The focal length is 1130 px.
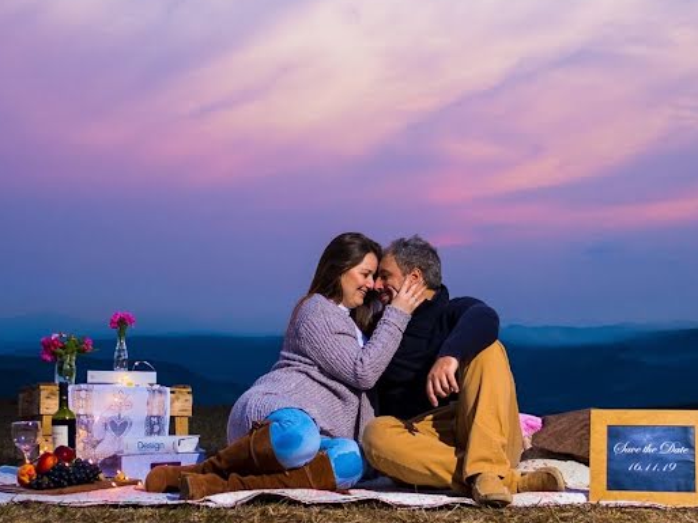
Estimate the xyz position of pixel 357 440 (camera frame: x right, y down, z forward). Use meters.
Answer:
(0.04, 0.86, 5.42)

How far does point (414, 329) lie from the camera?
529 centimetres

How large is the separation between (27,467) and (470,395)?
209 cm

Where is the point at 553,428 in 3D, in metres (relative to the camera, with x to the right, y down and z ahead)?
(1.17, 0.96, 6.45)

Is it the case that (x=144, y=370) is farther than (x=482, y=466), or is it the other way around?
(x=144, y=370)

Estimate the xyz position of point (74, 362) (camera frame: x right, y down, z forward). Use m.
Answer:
(-1.52, 0.56, 6.29)

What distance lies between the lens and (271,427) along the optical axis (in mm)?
4954

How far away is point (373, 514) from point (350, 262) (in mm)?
1365

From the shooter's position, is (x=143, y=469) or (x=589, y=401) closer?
(x=143, y=469)

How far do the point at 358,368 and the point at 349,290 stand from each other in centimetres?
40

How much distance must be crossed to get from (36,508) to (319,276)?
167cm

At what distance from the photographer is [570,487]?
5258 mm

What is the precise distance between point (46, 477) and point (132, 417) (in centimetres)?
90

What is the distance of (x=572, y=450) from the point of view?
6244 millimetres

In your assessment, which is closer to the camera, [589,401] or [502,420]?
[502,420]

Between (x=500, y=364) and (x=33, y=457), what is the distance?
278cm

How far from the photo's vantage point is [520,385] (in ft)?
19.0

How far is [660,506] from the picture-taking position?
4576mm

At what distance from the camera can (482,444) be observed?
4666 millimetres

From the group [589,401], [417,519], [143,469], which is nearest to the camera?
[417,519]

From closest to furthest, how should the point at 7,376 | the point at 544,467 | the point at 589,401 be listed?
1. the point at 544,467
2. the point at 589,401
3. the point at 7,376

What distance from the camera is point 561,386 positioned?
22.7 m

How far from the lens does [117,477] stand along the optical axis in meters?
5.67
